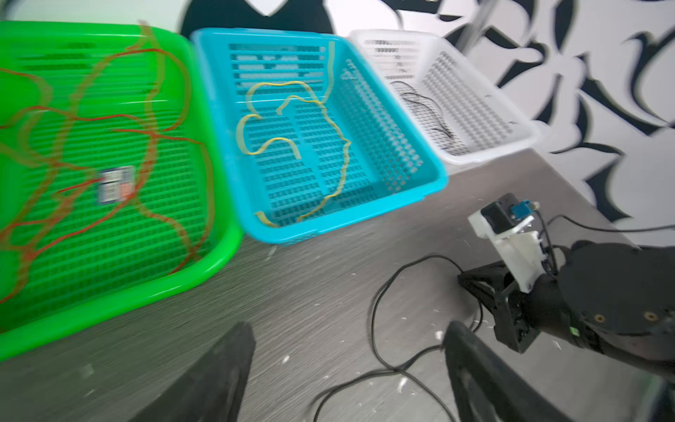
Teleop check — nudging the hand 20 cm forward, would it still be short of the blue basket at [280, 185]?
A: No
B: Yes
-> B
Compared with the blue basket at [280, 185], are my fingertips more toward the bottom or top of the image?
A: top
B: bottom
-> B
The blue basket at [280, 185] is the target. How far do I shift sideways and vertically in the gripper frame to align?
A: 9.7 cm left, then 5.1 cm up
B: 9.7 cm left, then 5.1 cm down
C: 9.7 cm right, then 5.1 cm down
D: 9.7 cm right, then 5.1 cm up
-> B
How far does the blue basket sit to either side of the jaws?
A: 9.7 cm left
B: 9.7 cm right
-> A
